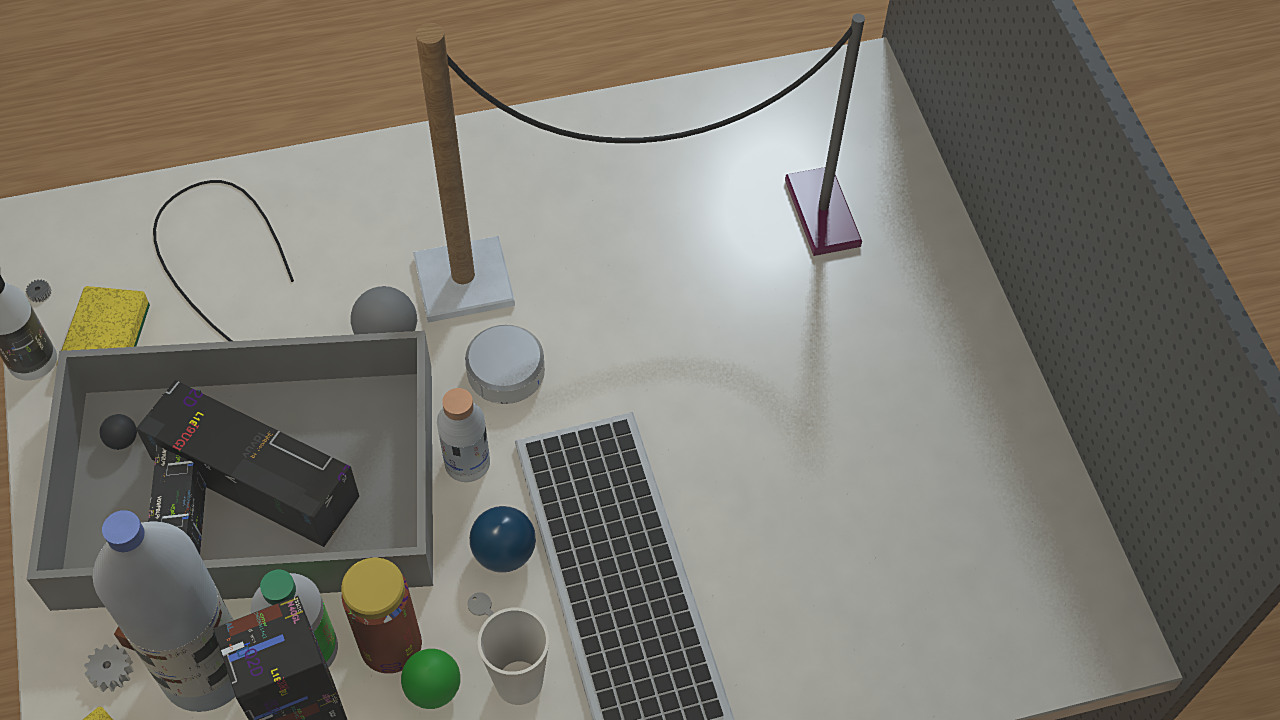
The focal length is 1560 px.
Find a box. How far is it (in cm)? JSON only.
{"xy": [252, 462], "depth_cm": 156.8}
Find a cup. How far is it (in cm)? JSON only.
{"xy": [513, 652], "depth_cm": 151.3}
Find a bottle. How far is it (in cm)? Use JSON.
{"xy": [463, 436], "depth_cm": 156.2}
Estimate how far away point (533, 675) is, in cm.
143.9
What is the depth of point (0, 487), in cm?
238.0
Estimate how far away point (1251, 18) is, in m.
2.951
